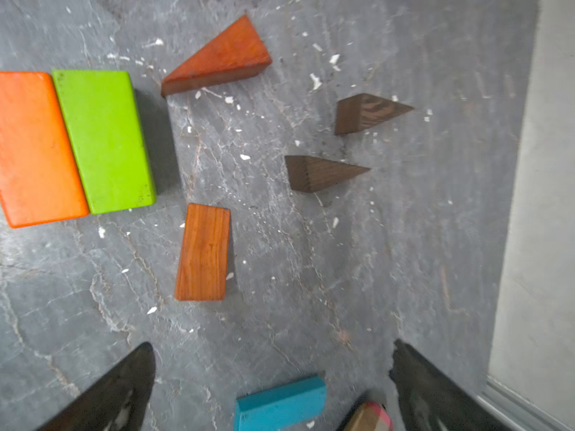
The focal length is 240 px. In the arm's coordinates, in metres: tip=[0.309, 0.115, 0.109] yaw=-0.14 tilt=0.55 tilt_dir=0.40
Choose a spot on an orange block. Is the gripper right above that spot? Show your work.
Orange block: at (203, 251)
Going straight down, the gripper lands at: (226, 275)
Error right in the image ≈ -0.013 m
Error up in the image ≈ 0.016 m
Image right, in the arm's axes = (cos(yaw), sin(yaw)) = (cos(-0.14), sin(-0.14)) = (0.990, -0.140)
Image up, in the arm's axes = (-sin(yaw), cos(yaw)) = (0.140, 0.990)
Move = error right · image right + error up · image up = -0.013 · (0.990, -0.140) + 0.016 · (0.140, 0.990) = (-0.011, 0.018) m
Goal = tip + move = (0.309, 0.115) + (-0.011, 0.018) = (0.298, 0.133) m
Distance to move = √((-0.011)² + 0.018²) = 0.021 m
Lined up (within 0.02 m)? 0.021 ≥ 0.02, so no
